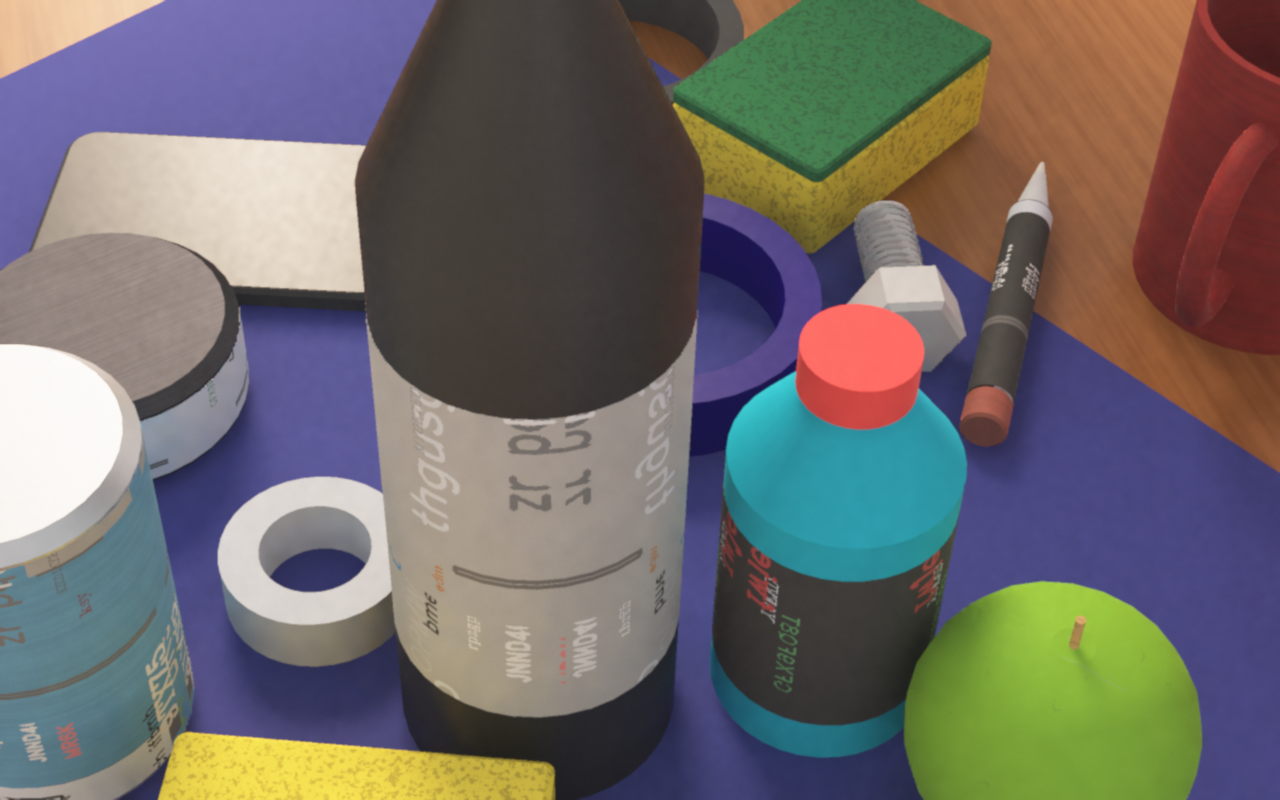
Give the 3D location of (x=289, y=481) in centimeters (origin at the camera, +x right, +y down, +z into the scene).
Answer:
(-10.2, 2.4, 62.8)

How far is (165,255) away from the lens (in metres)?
0.670

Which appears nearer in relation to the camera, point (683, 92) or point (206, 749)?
point (206, 749)

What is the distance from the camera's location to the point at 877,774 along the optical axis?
0.585 metres

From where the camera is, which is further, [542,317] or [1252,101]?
[1252,101]

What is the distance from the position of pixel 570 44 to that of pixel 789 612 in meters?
0.183

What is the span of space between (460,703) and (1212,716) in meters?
0.212

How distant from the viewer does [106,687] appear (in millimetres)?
538

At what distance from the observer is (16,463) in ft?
1.669

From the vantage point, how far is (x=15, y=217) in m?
0.733

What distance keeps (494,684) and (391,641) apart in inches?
3.20

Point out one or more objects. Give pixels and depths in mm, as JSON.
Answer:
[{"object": "can", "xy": [139, 332], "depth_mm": 647}, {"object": "bottle", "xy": [834, 539], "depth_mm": 525}]

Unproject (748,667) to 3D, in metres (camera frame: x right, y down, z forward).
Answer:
(0.029, 0.071, 0.574)

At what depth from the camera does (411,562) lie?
52.4 cm

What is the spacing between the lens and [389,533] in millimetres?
533

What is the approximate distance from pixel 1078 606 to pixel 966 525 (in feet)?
0.356

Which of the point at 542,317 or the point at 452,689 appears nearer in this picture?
the point at 542,317

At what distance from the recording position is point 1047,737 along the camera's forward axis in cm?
51.9
